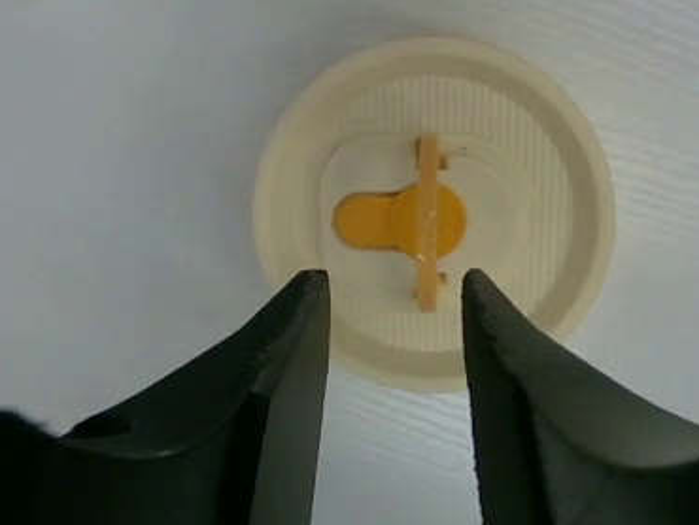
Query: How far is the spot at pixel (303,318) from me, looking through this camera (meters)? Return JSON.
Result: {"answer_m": 0.118}
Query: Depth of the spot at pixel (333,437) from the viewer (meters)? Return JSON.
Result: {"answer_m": 0.328}
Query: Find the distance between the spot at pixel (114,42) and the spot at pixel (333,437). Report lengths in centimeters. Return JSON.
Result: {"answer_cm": 19.0}
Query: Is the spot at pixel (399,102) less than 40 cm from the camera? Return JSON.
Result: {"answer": true}
